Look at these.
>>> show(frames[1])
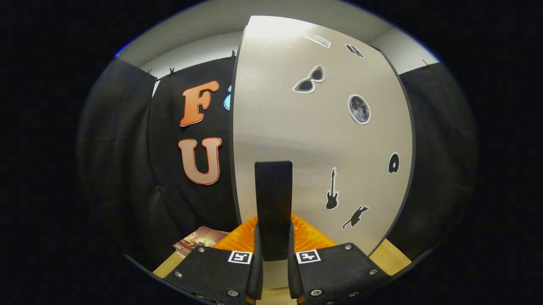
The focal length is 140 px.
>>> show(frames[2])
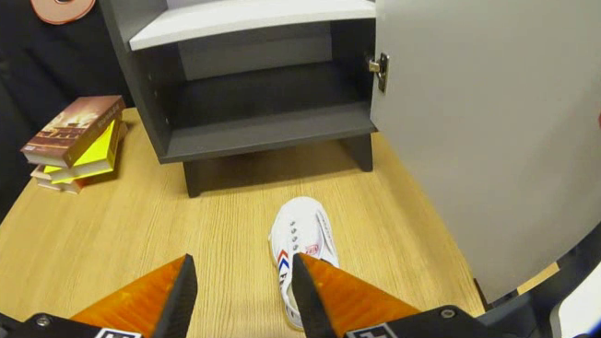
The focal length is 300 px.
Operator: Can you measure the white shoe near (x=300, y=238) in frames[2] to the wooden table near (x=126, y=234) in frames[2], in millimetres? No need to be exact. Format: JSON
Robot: {"estimate_mm": 297}
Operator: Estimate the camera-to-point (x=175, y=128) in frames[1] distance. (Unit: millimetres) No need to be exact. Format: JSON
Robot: {"estimate_mm": 657}
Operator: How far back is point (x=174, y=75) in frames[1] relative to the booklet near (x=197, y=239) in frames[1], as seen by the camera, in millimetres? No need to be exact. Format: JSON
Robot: {"estimate_mm": 206}
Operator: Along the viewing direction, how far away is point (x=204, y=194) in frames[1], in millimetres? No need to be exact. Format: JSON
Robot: {"estimate_mm": 679}
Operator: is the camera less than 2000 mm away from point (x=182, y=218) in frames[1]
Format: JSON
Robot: {"estimate": true}
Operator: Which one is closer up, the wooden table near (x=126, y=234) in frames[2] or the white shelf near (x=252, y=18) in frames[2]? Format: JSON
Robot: {"estimate": "white shelf"}
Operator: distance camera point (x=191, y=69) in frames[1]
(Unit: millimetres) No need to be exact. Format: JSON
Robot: {"estimate_mm": 650}
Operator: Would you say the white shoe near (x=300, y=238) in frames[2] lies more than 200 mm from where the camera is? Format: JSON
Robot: {"estimate": true}
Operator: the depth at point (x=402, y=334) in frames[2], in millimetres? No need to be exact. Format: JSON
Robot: {"estimate_mm": 75}
